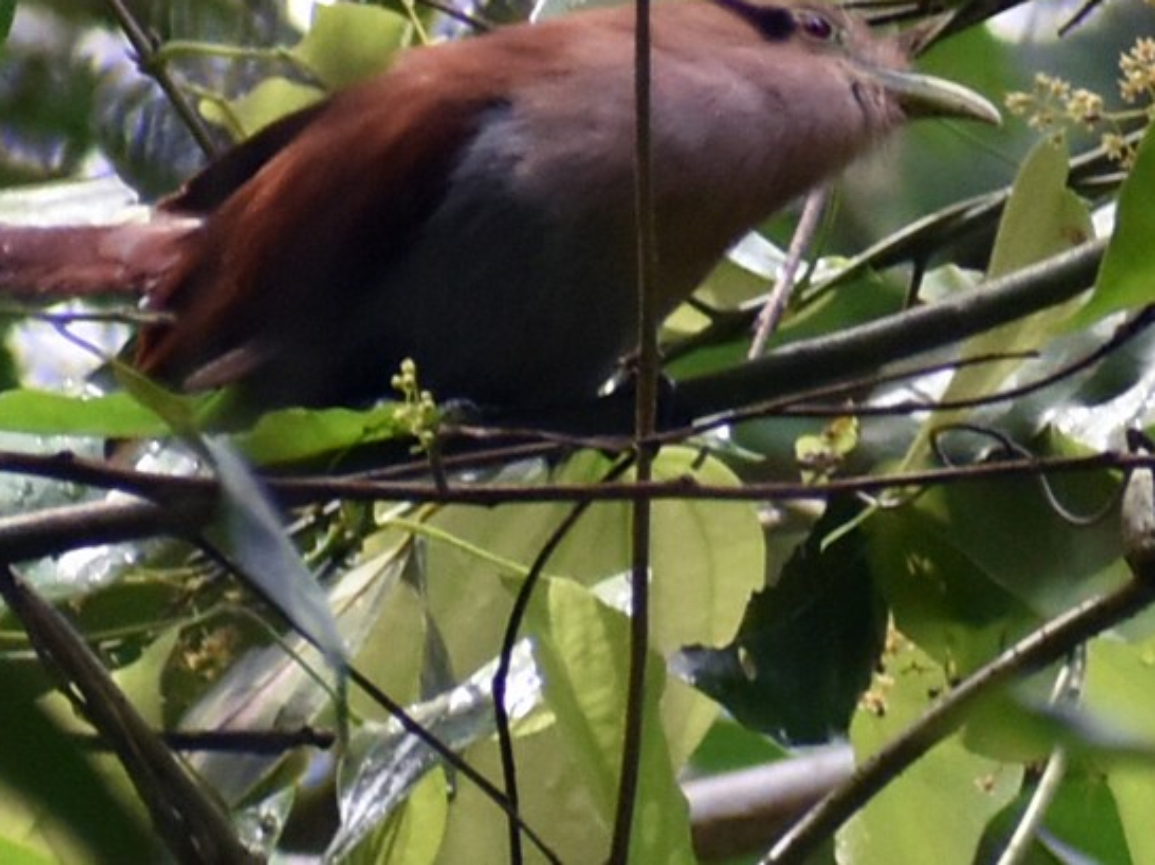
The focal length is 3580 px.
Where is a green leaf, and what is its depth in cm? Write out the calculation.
Position in the image: (1014, 250)
Edges: (917, 457), (1065, 153)
Apparent size = sqrt((1065 - 917)^2 + (457 - 153)^2) = 338 px
Actual size: about 6.5 cm
Distance from the camera = focal length * actual size / apparent size = 3580 * 6.5 / 338 = 68.8 cm
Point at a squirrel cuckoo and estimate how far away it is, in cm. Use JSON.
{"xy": [474, 204], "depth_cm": 76.4}
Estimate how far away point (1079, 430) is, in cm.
69.3
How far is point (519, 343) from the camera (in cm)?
76.7
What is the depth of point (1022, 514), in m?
0.681
